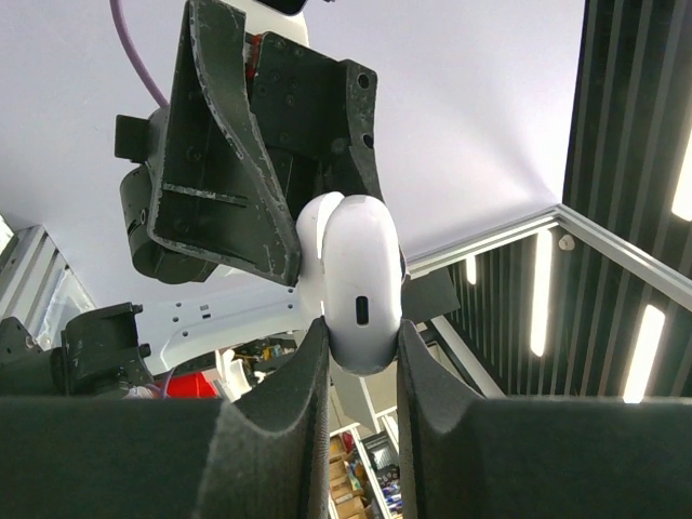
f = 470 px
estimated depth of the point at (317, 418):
98mm
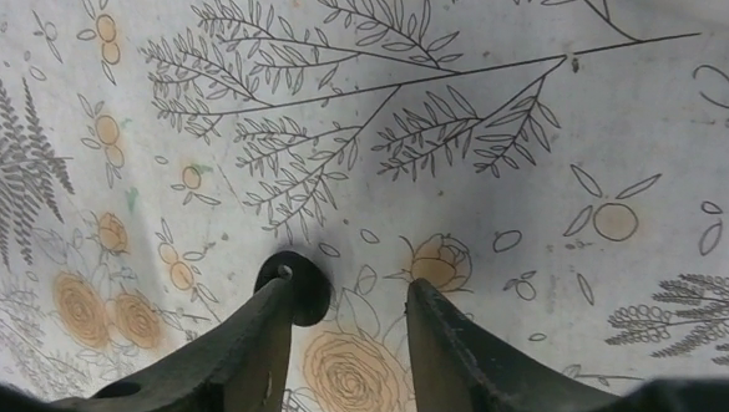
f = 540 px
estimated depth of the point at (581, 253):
130mm
